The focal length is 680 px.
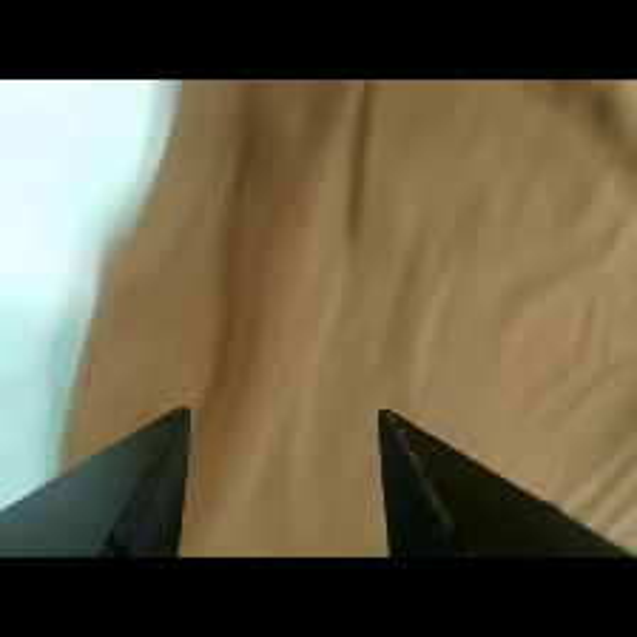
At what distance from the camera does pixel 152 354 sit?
288mm

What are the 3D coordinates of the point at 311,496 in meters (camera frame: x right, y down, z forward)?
(0.008, 0.090, 0.368)

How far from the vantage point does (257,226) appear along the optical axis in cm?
29.9

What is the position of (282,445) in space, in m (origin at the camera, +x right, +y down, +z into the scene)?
(-0.007, 0.058, 0.345)

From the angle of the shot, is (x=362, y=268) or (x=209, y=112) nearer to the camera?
(x=209, y=112)

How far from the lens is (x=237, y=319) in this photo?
0.31m

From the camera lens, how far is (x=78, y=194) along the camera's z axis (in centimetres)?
25.1

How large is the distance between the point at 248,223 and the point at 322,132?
0.175ft

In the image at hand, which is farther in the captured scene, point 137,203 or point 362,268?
point 362,268

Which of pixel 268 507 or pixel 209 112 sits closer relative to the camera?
pixel 209 112

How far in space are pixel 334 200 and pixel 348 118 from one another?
0.04 m

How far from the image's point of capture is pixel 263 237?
0.993ft

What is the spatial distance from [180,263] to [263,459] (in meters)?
0.11

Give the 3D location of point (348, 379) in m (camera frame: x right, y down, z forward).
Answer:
(0.027, 0.026, 0.357)

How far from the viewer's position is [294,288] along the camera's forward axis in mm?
321

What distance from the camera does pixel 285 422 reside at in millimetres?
341

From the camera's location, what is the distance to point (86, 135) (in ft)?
0.80

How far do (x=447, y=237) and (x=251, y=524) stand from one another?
18.3 centimetres

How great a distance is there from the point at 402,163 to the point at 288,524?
7.72 inches

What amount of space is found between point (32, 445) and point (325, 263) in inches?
6.02

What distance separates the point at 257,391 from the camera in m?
0.32
